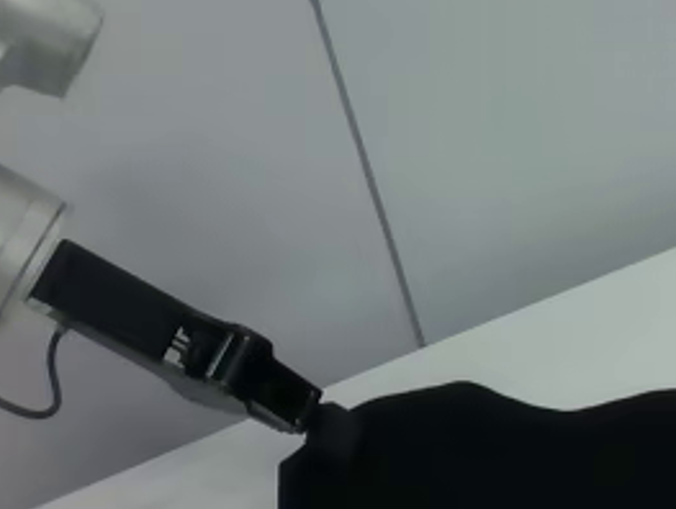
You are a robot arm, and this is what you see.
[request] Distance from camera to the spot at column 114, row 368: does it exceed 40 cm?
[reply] Yes
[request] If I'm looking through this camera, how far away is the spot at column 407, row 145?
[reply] The spot at column 407, row 145 has a depth from the camera of 81.5 cm.
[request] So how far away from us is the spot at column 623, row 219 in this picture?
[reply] From the viewpoint of this photo, the spot at column 623, row 219 is 85.2 cm away.
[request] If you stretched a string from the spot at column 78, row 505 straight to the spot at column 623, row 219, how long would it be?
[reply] The segment joining the spot at column 78, row 505 and the spot at column 623, row 219 has a length of 32.4 cm.
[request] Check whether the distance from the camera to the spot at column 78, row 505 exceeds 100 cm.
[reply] No
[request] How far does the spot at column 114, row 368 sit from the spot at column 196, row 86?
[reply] The actual distance between the spot at column 196, row 86 and the spot at column 114, row 368 is close to 15.0 cm.
